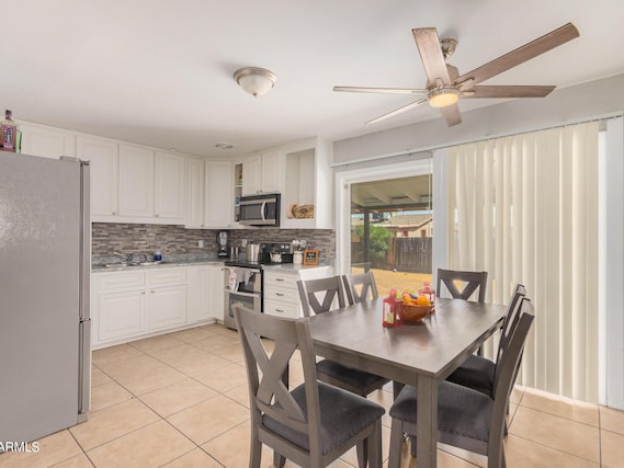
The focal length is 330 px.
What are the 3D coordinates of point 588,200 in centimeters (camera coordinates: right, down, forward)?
(204, -25, 244)

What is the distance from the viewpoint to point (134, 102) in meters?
2.90

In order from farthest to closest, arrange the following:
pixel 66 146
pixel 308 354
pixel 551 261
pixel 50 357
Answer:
1. pixel 66 146
2. pixel 551 261
3. pixel 50 357
4. pixel 308 354

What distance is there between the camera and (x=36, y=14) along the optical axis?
1.77 m

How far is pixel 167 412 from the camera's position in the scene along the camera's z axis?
2.40 meters

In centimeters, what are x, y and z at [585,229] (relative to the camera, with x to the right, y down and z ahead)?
(203, -3, 245)

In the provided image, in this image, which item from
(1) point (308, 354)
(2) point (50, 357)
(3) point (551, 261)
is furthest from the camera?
(3) point (551, 261)

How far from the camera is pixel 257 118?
3328 mm

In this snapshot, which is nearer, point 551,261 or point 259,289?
point 551,261

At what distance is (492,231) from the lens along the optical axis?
9.46 ft

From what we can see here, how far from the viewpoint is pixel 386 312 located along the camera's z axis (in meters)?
1.85

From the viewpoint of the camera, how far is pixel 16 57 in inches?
85.9

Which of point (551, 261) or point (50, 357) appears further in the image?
point (551, 261)

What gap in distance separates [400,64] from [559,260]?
1916 millimetres

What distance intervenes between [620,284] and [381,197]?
221 cm

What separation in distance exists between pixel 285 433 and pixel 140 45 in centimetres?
230

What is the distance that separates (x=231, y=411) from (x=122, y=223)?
115 inches

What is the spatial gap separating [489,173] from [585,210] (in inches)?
29.1

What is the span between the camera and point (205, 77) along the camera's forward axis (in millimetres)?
2438

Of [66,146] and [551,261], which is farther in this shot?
[66,146]

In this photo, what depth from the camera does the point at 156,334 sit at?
165 inches

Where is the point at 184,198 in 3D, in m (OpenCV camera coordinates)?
(-1.79, -0.49, 4.68)

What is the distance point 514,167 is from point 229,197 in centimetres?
365
